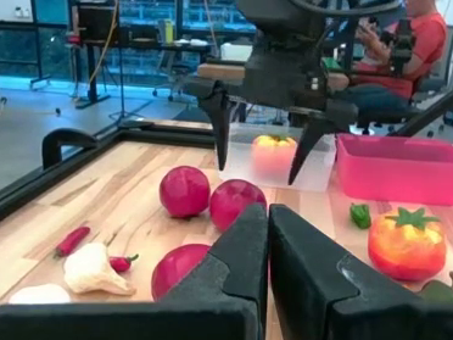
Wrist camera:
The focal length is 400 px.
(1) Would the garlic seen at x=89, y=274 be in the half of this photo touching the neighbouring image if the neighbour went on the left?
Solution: yes
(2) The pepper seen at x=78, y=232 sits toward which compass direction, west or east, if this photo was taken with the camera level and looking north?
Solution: west
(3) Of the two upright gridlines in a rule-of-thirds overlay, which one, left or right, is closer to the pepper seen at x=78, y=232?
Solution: left
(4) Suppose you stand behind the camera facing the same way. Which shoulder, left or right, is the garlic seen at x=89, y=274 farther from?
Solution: right
